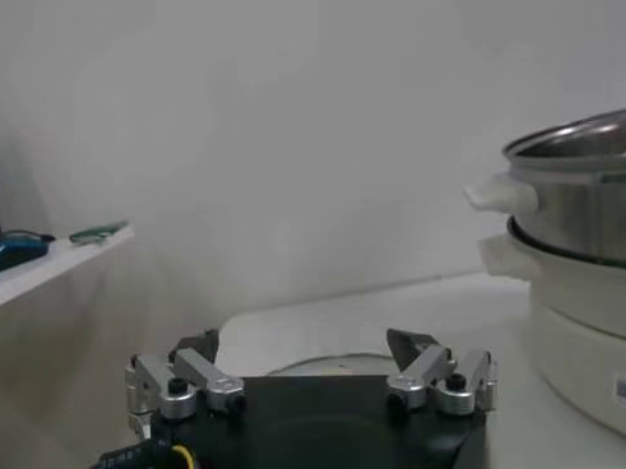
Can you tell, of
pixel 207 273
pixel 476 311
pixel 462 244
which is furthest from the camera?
pixel 207 273

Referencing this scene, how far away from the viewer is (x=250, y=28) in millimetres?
652

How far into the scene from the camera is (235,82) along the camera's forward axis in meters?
0.673

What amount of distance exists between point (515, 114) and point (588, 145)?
0.634 ft

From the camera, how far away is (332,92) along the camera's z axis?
0.659 metres

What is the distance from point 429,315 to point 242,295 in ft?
1.095

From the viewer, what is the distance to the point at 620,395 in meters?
0.317

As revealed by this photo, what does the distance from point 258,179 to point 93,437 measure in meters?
0.694

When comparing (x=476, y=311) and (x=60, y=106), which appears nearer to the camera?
(x=476, y=311)

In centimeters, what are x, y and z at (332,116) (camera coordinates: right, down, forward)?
(2.9, -18.6, 66.8)

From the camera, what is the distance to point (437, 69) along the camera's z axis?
0.634m

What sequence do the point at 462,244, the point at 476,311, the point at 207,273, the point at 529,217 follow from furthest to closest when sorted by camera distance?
the point at 207,273, the point at 462,244, the point at 476,311, the point at 529,217

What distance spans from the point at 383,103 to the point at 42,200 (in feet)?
2.144

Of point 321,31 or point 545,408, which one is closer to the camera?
point 545,408

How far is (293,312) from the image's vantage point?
0.693 m

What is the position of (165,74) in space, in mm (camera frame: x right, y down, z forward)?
(-248, -268, 685)

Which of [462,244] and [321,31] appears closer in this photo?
[321,31]

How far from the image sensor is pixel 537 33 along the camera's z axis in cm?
60.7

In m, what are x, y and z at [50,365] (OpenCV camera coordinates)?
(-0.567, 0.282, 0.855)

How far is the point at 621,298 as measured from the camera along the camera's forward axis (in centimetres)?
29.8

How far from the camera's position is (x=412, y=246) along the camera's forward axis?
70.0cm

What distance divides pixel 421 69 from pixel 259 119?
10.20 inches

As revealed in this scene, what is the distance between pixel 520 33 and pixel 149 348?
2.708 feet
